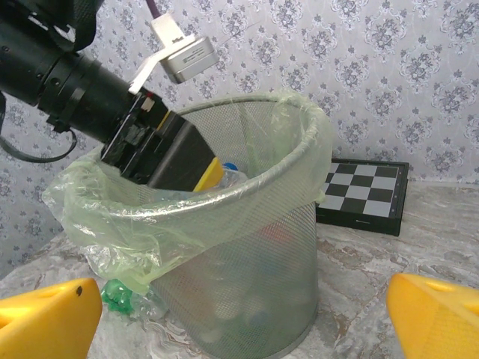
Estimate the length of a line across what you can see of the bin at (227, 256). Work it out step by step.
Physical size ≈ 25.2 cm
Edges: (63, 226), (315, 226)
Size in the image = 315 − 63 = 252 px
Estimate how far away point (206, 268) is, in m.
0.259
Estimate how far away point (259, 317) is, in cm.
31.7
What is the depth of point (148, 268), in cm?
25.7
